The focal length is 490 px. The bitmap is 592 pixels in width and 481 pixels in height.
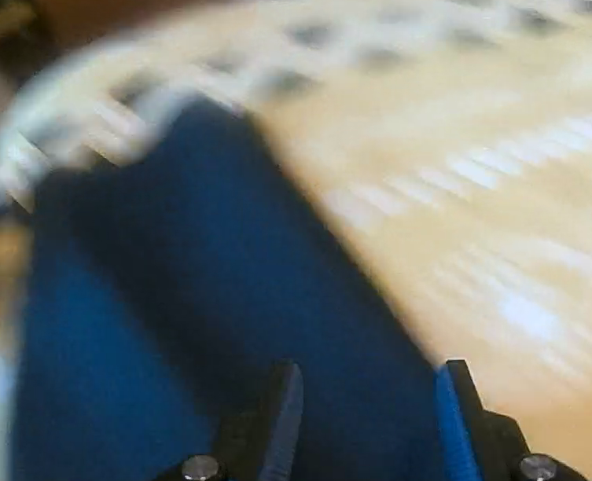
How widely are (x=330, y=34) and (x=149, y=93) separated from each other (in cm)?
13.5

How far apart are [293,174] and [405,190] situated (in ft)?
0.19

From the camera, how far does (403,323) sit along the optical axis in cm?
18.2

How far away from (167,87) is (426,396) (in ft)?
0.87

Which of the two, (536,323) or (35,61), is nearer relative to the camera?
(536,323)

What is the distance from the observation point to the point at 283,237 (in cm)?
20.8

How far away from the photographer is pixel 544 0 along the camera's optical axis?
0.33m

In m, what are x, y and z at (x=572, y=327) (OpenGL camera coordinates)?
(0.108, -0.033, -0.165)

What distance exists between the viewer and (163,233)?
0.722 ft

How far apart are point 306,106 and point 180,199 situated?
0.326ft

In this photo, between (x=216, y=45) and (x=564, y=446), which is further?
(x=216, y=45)

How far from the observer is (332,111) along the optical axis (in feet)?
0.90

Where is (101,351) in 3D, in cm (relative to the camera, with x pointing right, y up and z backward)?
(-8.1, -4.4, -18.4)

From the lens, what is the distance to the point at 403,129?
25.6cm

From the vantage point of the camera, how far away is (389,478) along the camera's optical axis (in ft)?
0.45

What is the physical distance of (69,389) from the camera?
0.18 m

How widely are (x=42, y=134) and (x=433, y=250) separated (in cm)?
28.3

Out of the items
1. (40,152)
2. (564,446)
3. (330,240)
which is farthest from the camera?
(40,152)

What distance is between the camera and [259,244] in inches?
8.09

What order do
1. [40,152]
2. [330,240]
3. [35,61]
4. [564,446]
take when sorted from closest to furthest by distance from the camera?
1. [564,446]
2. [330,240]
3. [40,152]
4. [35,61]

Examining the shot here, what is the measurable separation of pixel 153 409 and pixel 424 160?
0.566ft

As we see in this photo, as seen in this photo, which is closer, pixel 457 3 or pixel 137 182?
pixel 137 182

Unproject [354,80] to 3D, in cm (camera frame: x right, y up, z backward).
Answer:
(3.4, 10.1, -29.2)
